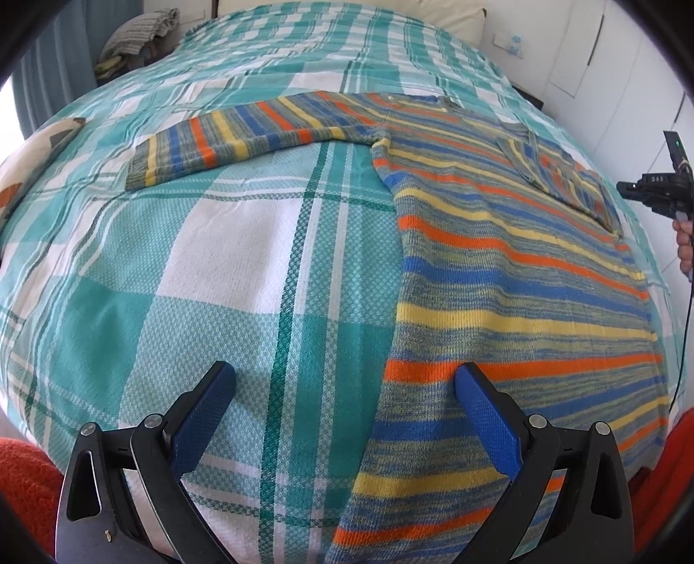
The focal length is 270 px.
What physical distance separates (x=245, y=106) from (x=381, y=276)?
26.5 cm

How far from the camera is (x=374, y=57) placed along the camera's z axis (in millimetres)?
570

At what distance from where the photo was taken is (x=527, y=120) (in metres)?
0.383

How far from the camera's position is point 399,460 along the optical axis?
95 millimetres

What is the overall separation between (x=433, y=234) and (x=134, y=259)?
189 millimetres

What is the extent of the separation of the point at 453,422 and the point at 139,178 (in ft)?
0.929

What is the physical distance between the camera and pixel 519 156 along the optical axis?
0.876ft

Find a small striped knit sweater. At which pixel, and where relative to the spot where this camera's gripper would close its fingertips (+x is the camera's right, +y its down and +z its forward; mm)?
[499,269], offset (95, -46, 12)

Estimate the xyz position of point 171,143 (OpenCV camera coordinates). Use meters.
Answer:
(-0.176, -0.148, 0.204)

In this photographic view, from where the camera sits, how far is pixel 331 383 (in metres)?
0.111

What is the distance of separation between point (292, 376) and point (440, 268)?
9.7 centimetres

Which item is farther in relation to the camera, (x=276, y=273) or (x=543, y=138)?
(x=543, y=138)

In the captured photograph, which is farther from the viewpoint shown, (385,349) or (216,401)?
(385,349)

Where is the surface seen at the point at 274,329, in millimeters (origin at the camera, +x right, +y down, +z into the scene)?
(-32, 20, 121)

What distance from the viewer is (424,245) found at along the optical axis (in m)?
0.143

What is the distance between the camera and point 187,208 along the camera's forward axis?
0.157m

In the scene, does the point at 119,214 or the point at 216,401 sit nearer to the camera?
the point at 216,401

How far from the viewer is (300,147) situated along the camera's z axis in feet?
0.696
